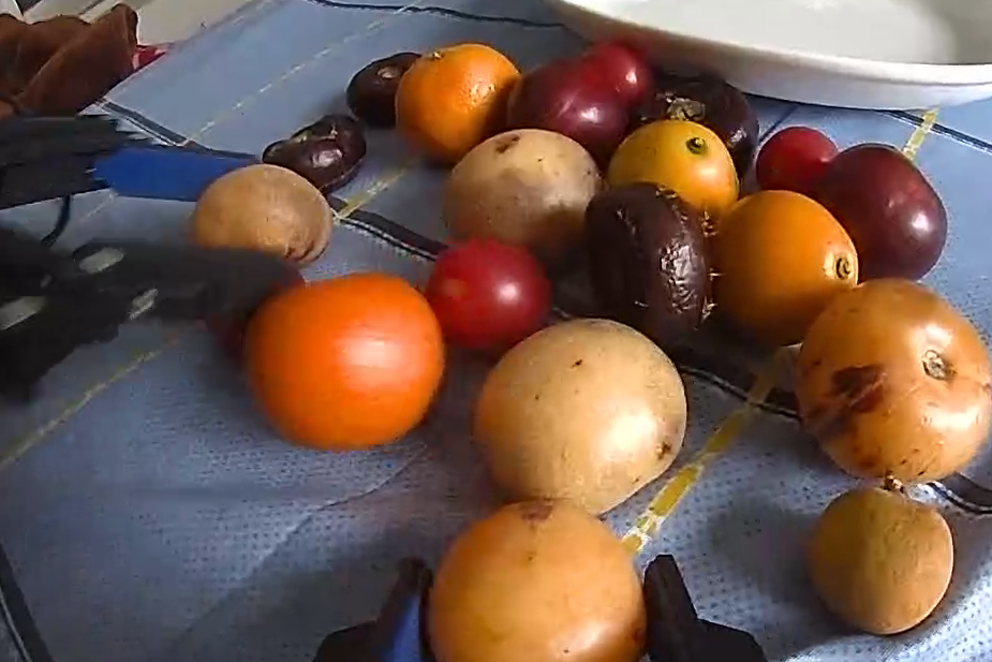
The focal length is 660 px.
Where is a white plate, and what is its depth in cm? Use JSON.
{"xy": [815, 14], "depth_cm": 28.2}
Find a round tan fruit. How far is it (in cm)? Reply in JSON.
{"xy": [535, 615], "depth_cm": 9.8}
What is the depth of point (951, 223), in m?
0.182
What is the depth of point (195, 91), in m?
0.337
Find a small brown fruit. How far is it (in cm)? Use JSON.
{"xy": [881, 552], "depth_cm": 10.6}
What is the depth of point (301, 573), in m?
0.133
